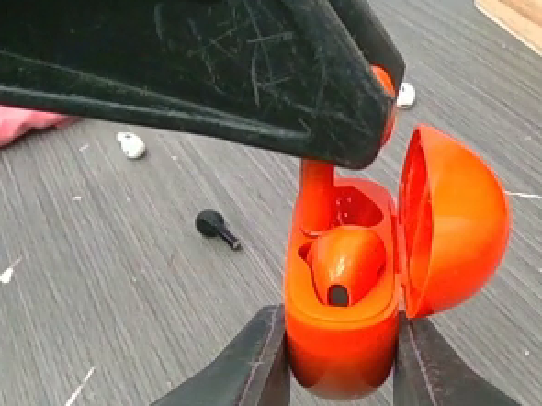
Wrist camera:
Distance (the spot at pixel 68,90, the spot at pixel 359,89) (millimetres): 47
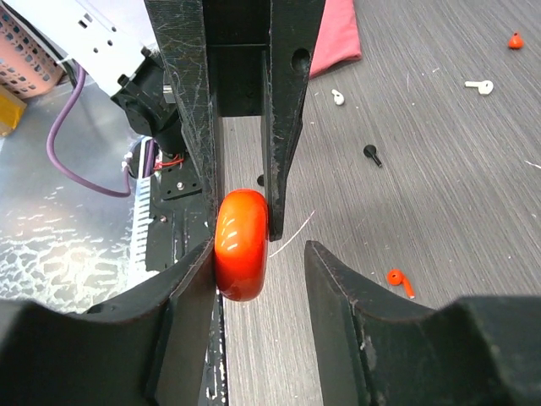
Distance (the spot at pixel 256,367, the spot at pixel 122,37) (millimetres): 393
